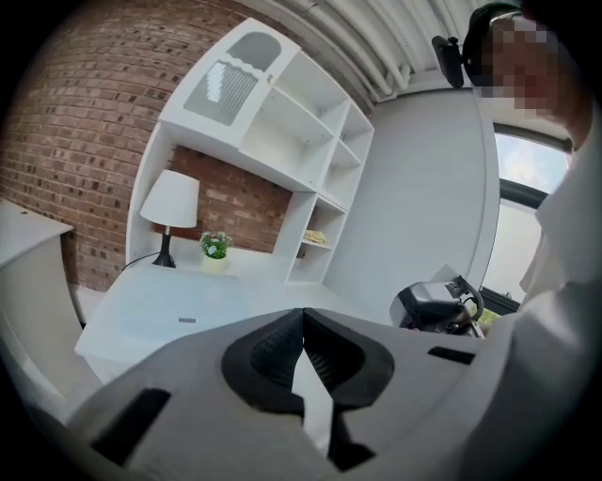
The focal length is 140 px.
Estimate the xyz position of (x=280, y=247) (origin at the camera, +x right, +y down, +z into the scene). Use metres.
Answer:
(-0.124, 0.046, 0.835)

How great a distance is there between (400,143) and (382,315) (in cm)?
136.3

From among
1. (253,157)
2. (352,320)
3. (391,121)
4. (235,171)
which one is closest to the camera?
(352,320)

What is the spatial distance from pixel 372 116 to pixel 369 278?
1634 mm

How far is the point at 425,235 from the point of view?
0.733 meters

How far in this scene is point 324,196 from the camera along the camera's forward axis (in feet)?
2.371

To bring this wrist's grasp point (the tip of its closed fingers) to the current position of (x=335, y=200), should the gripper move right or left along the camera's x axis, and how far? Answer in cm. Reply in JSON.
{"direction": "right", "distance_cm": 18.1}

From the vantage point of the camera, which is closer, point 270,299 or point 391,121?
point 270,299

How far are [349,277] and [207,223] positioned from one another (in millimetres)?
1067

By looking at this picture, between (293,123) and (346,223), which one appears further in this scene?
(346,223)

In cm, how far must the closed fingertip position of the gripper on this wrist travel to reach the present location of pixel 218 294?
48.8

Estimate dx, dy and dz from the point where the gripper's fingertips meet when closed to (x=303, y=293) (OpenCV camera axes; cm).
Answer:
(0.1, 22.7, 60.0)

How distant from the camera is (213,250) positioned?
0.506m

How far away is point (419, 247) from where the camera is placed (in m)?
0.755

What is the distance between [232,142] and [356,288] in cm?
115.6

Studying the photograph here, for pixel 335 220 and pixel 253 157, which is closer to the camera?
pixel 253 157

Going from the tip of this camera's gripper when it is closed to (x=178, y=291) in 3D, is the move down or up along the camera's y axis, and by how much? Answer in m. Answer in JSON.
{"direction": "down", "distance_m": 0.118}

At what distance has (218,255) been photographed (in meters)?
0.545

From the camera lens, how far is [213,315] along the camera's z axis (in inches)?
13.99

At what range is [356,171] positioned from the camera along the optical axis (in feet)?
2.782

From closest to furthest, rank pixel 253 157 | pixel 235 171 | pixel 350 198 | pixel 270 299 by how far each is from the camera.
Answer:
pixel 253 157 < pixel 270 299 < pixel 235 171 < pixel 350 198

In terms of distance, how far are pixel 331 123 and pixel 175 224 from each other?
0.907 m

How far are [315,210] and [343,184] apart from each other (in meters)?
0.276

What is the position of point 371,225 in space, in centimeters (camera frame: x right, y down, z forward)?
(53.7, -10.8, 103.3)

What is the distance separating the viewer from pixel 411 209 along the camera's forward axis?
820 mm

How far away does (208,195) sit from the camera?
0.659 m

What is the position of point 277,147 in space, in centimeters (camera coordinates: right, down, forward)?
(-13.5, -52.7, 72.3)
